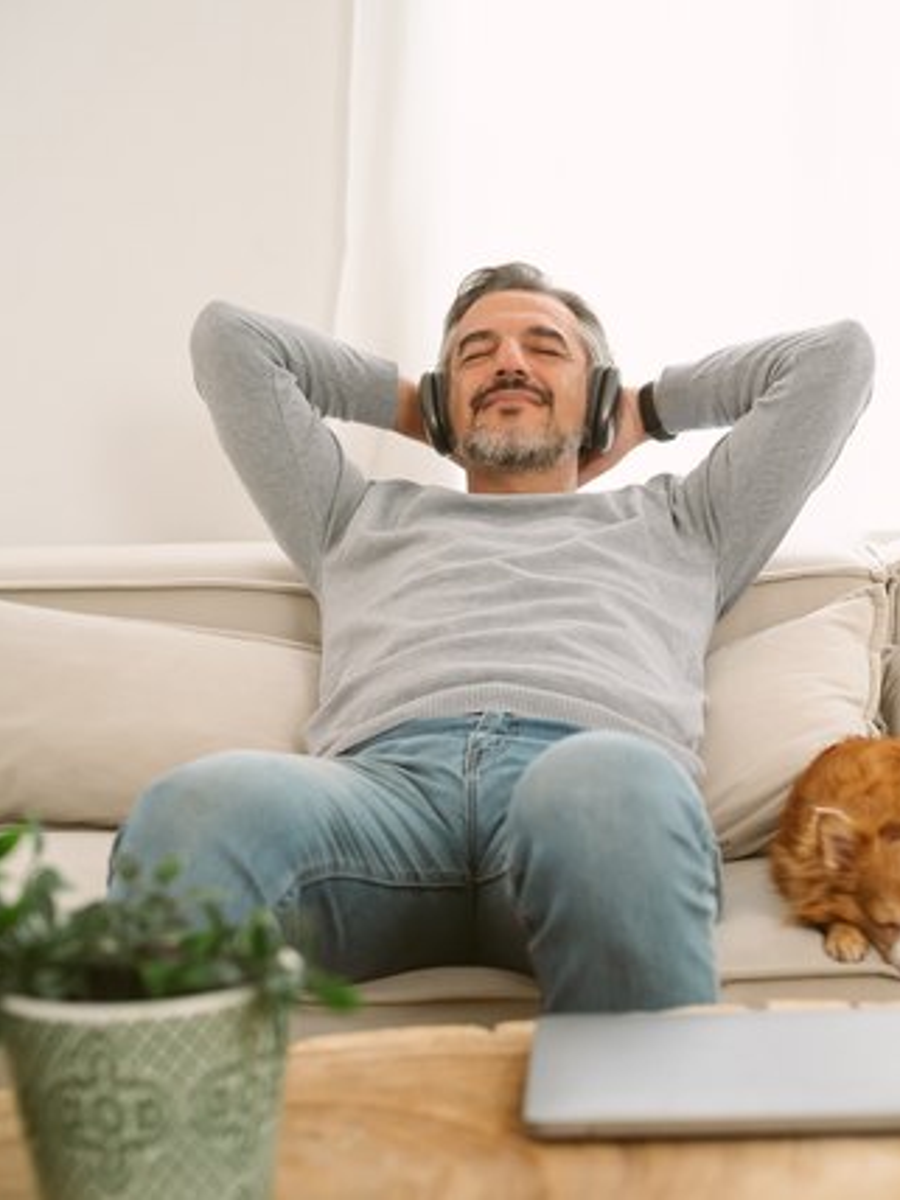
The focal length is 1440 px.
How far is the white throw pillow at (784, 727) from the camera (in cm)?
191.1
